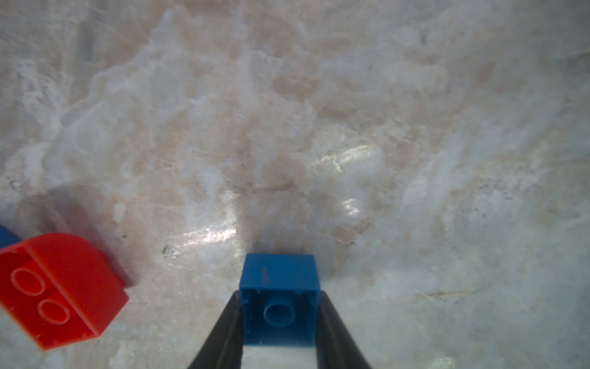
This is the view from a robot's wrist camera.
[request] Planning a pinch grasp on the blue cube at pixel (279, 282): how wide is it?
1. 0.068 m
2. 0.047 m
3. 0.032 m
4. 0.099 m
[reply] 3.
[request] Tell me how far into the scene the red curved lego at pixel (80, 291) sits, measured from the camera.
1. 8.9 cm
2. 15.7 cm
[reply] 1.
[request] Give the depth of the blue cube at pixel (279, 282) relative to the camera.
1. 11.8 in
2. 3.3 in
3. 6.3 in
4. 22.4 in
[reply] 2.
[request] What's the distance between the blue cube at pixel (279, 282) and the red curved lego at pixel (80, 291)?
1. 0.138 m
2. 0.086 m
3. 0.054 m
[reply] 2.
